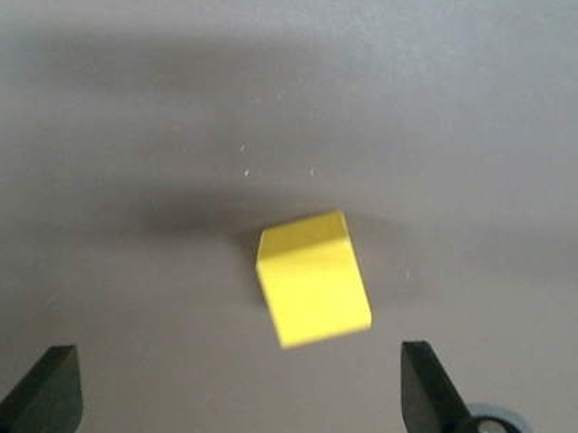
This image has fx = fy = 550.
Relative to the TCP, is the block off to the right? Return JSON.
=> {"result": true}
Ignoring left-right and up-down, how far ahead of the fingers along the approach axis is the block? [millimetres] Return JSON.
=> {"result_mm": 114}
